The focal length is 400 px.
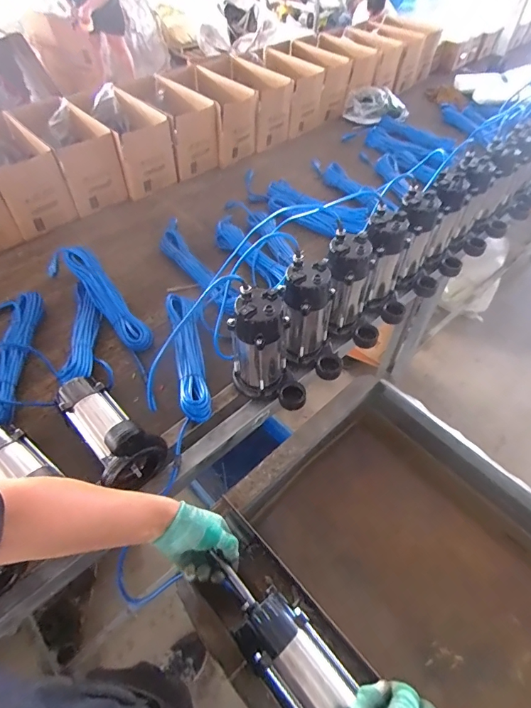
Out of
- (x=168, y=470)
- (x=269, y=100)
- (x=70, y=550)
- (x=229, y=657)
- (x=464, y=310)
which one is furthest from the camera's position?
(x=464, y=310)

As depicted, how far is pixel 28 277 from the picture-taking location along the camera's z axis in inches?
40.49

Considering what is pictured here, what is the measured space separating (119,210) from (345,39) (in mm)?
1252

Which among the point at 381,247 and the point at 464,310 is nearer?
the point at 381,247

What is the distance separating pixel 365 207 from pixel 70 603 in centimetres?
142.6

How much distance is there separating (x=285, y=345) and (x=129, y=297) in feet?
1.736

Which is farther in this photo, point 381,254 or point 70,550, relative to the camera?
point 381,254

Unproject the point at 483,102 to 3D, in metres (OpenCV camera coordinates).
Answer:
(0.947, -1.093, 1.730)

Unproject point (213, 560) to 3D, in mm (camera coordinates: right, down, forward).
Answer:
(-75, 300, 583)

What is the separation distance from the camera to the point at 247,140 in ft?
4.706

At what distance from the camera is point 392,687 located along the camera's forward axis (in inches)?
17.94

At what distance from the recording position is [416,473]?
94.4cm

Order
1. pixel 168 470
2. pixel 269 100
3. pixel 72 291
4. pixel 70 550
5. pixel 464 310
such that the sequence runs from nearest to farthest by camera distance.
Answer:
pixel 70 550
pixel 168 470
pixel 72 291
pixel 269 100
pixel 464 310

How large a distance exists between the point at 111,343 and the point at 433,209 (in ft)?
2.621

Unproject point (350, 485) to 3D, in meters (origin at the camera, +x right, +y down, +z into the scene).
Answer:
(0.209, 0.323, 0.987)

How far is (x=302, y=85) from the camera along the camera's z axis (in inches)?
57.12

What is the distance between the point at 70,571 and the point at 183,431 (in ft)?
0.950

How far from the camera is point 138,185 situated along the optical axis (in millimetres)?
1271

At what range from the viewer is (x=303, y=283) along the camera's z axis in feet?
2.470

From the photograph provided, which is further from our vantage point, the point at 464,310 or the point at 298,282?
the point at 464,310

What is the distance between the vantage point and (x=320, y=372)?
0.847 m

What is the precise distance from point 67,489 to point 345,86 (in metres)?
1.765

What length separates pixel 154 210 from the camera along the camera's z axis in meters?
1.270
